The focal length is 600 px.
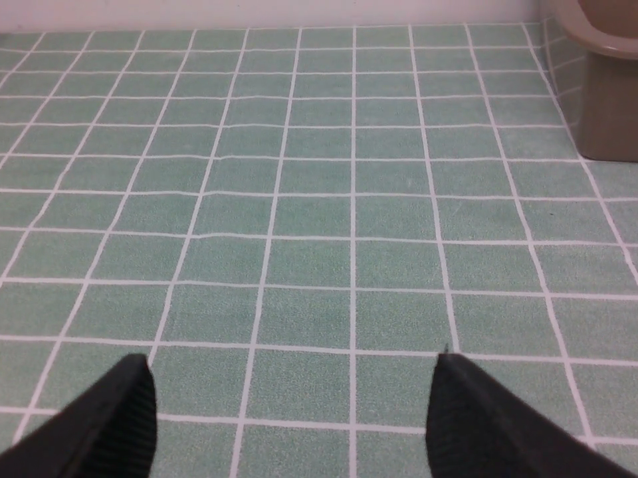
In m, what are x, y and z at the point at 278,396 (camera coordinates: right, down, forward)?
(-0.019, 0.073, 0.277)

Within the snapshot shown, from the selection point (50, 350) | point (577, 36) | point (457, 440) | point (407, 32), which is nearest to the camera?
point (457, 440)

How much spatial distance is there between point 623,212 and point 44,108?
16.27 inches

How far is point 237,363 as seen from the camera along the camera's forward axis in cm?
29.1

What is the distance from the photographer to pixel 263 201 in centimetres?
37.8

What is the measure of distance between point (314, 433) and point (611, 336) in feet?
0.505

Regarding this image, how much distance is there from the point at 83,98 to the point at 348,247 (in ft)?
0.871

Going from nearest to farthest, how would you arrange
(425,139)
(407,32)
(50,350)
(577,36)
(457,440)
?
1. (457,440)
2. (50,350)
3. (577,36)
4. (425,139)
5. (407,32)

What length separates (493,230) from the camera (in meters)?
0.358

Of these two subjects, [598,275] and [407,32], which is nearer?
[598,275]

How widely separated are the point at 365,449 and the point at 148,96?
0.332 metres

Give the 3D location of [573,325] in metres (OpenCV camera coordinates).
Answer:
(0.126, 0.043, 0.309)

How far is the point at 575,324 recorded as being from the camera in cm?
30.9

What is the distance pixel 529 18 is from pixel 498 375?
15.54 inches

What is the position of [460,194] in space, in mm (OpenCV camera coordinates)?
(88, -27, 381)

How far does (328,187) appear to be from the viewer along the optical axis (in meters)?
0.387

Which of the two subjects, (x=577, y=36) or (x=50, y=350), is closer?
(x=50, y=350)

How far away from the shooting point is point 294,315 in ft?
1.023

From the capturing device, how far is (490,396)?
0.318 feet

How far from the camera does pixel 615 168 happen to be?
40.0 cm

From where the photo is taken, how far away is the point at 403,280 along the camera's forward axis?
0.330 meters

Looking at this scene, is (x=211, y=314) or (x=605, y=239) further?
(x=605, y=239)

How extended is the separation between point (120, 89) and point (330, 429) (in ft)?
1.116
